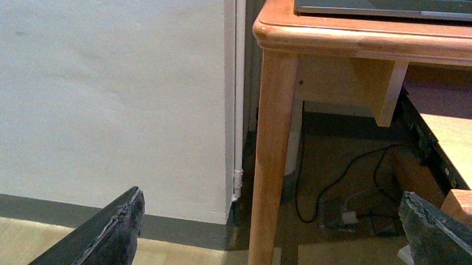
Operator: How far does the TCP still need to travel forward to reach the level of the desk leg at (279, 66)?
(A) 14.1cm (B) 7.7cm (C) 25.7cm
Robot: (C)
Operator: Which direction, left or right, aligns the end effector with the desk leg at (279, 66)?
(A) left (B) right
Robot: (B)
